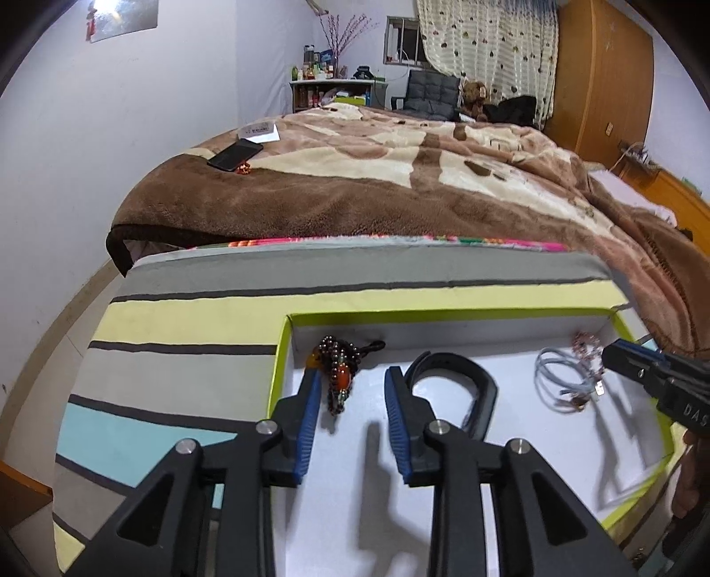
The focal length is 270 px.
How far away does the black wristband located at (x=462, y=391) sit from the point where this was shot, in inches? That's 5.9 in.
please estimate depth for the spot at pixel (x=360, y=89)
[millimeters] Somewhere near 1737 mm.
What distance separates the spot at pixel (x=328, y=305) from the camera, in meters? The camera is 0.194 m from the spot at pixel (x=328, y=305).
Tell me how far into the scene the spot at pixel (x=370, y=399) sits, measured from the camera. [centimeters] I'd say 14.6 cm.
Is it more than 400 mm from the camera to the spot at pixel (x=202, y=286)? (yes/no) no
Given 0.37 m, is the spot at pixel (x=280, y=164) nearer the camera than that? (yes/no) no
